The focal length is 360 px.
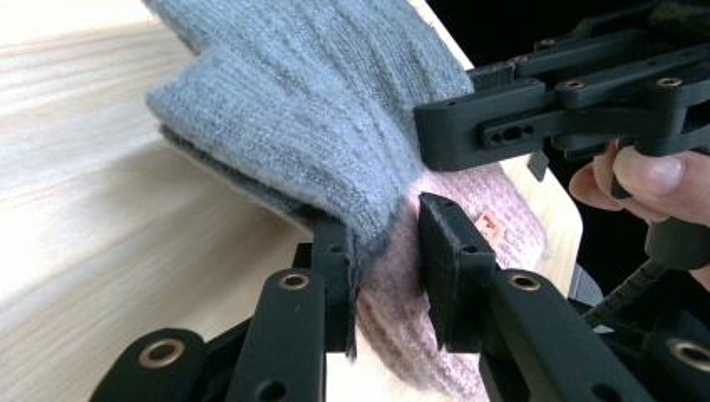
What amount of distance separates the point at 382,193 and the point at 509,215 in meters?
0.061

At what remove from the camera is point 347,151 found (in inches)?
3.59

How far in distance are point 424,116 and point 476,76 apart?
0.050m

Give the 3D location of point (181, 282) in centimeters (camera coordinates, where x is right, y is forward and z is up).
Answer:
(-6.7, 14.1, -3.2)

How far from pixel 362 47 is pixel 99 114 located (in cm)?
11.5

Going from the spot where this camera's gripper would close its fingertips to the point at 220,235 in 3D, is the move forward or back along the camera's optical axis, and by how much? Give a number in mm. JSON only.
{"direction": "forward", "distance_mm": 45}

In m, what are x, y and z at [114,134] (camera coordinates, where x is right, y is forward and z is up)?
(-0.098, 0.148, 0.027)

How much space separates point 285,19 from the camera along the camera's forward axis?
0.098 metres

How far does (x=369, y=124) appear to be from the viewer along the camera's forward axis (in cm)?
10.0

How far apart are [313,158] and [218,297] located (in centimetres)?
9.0

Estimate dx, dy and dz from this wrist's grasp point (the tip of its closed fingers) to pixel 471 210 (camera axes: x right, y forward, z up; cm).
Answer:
(2.9, 1.0, 0.3)

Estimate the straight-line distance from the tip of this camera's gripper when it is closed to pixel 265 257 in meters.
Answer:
0.076

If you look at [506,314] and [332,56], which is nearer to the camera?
[506,314]

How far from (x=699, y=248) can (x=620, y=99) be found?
107mm

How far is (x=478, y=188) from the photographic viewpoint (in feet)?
0.410

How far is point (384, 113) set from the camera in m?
0.107

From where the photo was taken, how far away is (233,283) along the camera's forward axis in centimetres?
15.3

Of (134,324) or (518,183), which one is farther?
(518,183)

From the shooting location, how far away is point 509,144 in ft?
0.387

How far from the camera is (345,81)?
103 mm

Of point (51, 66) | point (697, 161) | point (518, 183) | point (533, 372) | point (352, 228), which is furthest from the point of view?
point (518, 183)

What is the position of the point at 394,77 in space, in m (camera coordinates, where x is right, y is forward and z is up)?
(0.012, 0.107, 0.036)

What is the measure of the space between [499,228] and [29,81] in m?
0.184

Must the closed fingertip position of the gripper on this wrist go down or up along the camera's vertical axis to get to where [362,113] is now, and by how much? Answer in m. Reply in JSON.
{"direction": "up", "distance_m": 0.031}

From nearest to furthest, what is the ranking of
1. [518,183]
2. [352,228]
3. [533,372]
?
[533,372] < [352,228] < [518,183]

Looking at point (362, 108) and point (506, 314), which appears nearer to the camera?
point (506, 314)

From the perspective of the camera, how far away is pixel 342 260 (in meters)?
0.075
